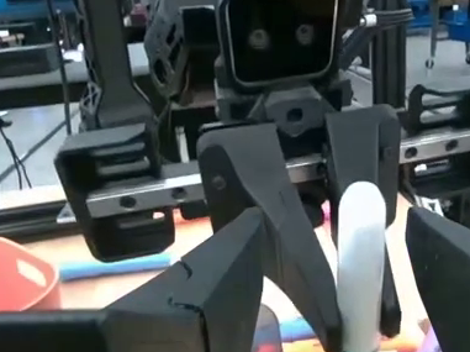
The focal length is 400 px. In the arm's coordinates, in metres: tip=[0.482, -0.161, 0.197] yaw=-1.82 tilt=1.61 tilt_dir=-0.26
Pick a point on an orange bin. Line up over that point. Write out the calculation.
Orange bin: pixel (5, 282)
Going straight down, the gripper lands at: (334, 271)
Offset right in the picture ≈ -0.271 m
Offset up in the picture ≈ 0.195 m (measured parallel to the ground, though from here the point appears below the landing spot)
Picture right, in the arm's axes = (cos(yaw), sin(yaw)) = (cos(-1.82), sin(-1.82)) = (-0.247, -0.969)
Picture up, in the arm's axes = (-sin(yaw), cos(yaw)) = (0.969, -0.247)
Move = offset right * picture right + offset up * picture up = -0.271 * (-0.247, -0.969) + 0.195 * (0.969, -0.247) = (0.256, 0.214) m
Goal = tip + move = (0.482, -0.161) + (0.256, 0.214) = (0.738, 0.053) m
Distance to move = sqrt(0.256^2 + 0.214^2) = 0.334 m
Lined up to begin with (within 0.02 m)? 0.334 >= 0.02, so no
